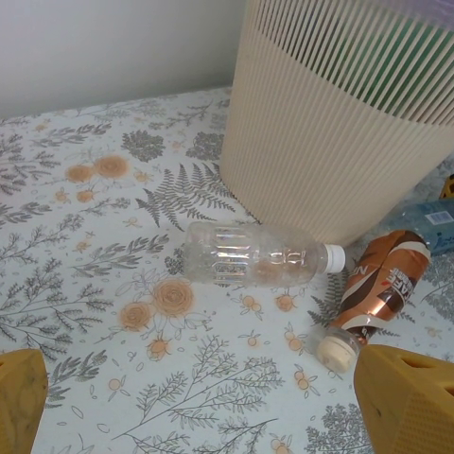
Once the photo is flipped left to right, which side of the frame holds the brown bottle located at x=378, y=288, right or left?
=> left
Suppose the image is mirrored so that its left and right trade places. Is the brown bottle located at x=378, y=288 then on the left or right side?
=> left
